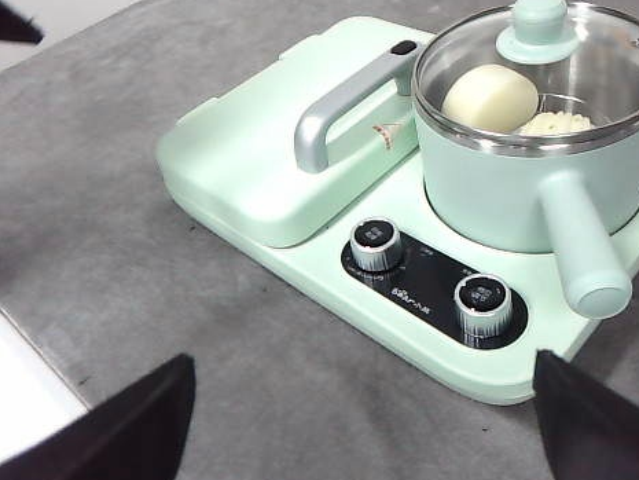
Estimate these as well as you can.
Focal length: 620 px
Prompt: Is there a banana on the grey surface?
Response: No, there isn't.

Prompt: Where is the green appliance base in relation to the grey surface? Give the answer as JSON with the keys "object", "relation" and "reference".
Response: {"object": "green appliance base", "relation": "on", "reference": "grey surface"}

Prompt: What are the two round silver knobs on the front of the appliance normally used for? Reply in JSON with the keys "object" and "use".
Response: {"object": "round silver knobs", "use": "turning to adjust the appliance's settings"}

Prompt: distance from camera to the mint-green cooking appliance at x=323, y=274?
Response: Approximately 41.6 cm.

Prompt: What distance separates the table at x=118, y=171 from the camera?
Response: Approximately 64.5 cm.

